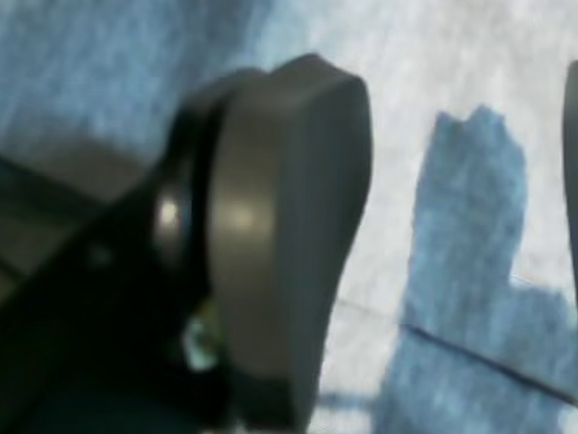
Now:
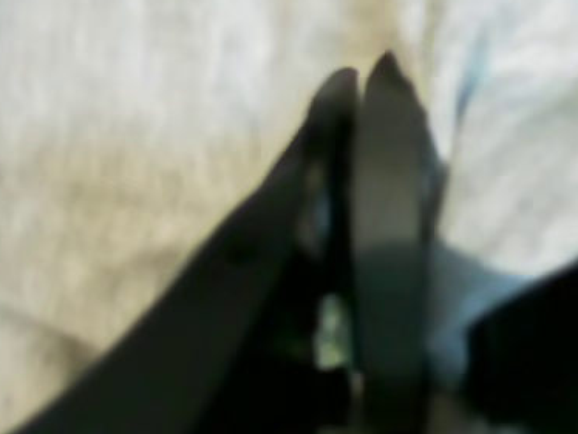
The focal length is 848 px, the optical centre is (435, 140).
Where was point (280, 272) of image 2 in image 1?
on the gripper
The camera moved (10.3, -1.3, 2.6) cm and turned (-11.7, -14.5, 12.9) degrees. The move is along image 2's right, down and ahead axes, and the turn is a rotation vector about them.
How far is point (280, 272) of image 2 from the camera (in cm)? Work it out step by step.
Match in image 1: it moves with the camera, so can't triangulate
Depth by eye ≈ 8.0 cm
